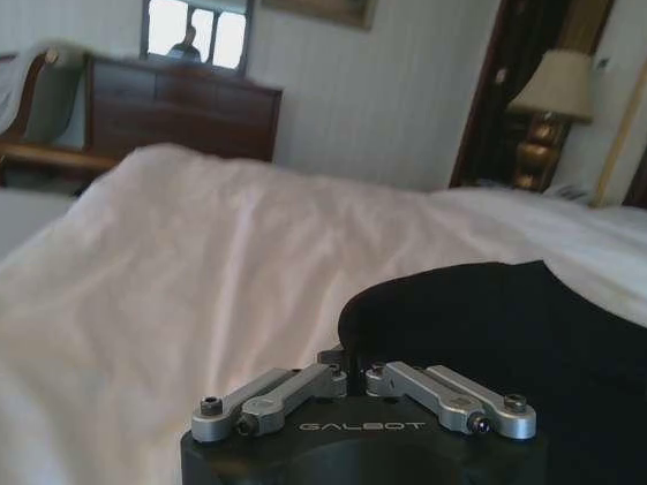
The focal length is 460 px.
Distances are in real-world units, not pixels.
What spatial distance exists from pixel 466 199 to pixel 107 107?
2.214 meters

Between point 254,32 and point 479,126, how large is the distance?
71.54 inches

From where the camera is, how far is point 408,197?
4.976 ft

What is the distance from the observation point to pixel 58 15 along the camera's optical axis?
291.2 centimetres

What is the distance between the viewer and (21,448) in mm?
285

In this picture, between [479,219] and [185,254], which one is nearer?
[185,254]

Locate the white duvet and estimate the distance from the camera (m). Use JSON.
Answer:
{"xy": [185, 283], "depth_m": 0.578}

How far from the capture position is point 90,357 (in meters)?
0.398

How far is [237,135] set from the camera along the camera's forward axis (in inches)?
114.71

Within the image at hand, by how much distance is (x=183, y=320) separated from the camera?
0.499 meters

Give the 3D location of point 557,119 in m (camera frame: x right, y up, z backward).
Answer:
(1.235, 0.651, -2.405)

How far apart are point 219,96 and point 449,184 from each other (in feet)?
6.483

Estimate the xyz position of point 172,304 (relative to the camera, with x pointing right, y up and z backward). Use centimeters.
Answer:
(-17.5, -7.2, -52.4)

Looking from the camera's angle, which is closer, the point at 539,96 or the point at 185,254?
the point at 185,254

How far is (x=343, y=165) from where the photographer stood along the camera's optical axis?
11.857ft

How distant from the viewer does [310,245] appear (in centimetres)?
80.3

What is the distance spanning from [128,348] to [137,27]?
3179mm

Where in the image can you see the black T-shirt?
(529, 364)

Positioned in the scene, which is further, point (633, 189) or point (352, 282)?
point (633, 189)
